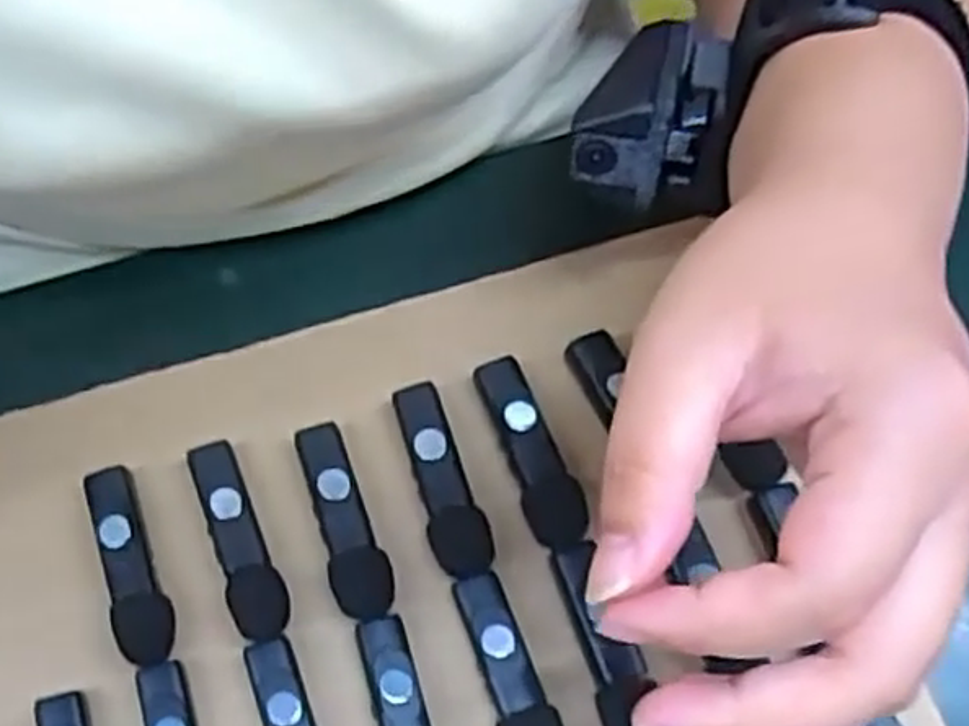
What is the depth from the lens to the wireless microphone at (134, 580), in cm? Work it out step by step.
Edges: (111, 467), (152, 666)
Real size parallel to the image plane ~ 6.5 cm
Size in the image = sqrt((152 - 111)**2 + (666 - 467)**2) = 203 px
Focal length ~ 1080 px
Distance = focal length * real size / size in the image = 1080 * 6.5 / 203 = 34.6 cm
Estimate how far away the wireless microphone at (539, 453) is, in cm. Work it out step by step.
Edges: (499, 359), (571, 548)
Real size parallel to the image plane ~ 6.6 cm
Size in the image = sqrt((571 - 499)**2 + (548 - 359)**2) = 202 px
Distance = focal length * real size / size in the image = 1080 * 6.6 / 202 = 35.3 cm
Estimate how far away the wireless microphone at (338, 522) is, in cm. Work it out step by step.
Edges: (323, 424), (372, 620)
Real size parallel to the image plane ~ 6.5 cm
Size in the image = sqrt((372 - 323)**2 + (620 - 424)**2) = 202 px
Distance = focal length * real size / size in the image = 1080 * 6.5 / 202 = 34.8 cm
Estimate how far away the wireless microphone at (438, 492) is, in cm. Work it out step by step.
Edges: (416, 385), (472, 577)
Real size parallel to the image plane ~ 6.5 cm
Size in the image = sqrt((472 - 416)**2 + (577 - 385)**2) = 200 px
Distance = focal length * real size / size in the image = 1080 * 6.5 / 200 = 35.1 cm
